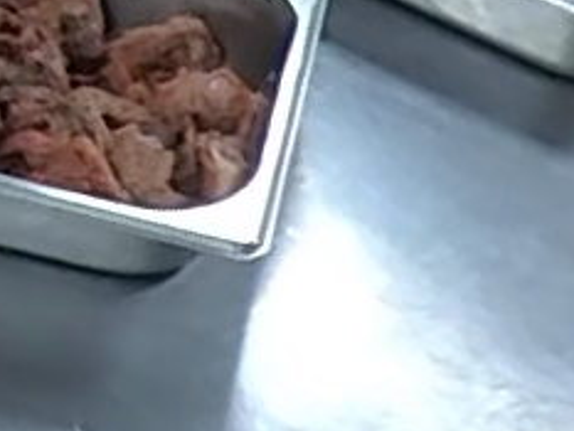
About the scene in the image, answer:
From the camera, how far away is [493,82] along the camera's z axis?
2.919 feet

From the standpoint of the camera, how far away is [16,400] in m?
0.60

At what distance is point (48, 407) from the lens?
1.965 ft

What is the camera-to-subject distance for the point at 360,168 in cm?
78.1

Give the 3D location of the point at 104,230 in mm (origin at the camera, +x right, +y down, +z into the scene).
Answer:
(-85, 7, 638)

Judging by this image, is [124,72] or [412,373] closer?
[412,373]

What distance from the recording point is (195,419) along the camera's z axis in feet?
1.99

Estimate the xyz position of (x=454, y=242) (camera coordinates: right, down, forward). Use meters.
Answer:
(0.090, 0.015, 0.757)

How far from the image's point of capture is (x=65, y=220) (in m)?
0.63

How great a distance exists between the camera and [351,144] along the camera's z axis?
2.615 ft

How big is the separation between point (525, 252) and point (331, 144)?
0.12 m

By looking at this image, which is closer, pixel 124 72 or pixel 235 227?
pixel 235 227

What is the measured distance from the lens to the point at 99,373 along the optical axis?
2.036ft

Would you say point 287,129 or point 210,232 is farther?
point 287,129

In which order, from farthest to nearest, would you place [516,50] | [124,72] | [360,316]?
[516,50] > [124,72] > [360,316]

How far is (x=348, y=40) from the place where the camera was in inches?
34.30

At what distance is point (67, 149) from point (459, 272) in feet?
0.71

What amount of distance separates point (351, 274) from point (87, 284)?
0.14 meters

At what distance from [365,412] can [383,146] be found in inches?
8.46

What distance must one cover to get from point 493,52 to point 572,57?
0.05 metres

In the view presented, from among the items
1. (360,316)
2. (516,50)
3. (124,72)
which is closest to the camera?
(360,316)

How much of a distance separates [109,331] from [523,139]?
1.061 ft

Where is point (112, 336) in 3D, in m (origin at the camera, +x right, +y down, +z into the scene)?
(-0.083, 0.057, 0.647)
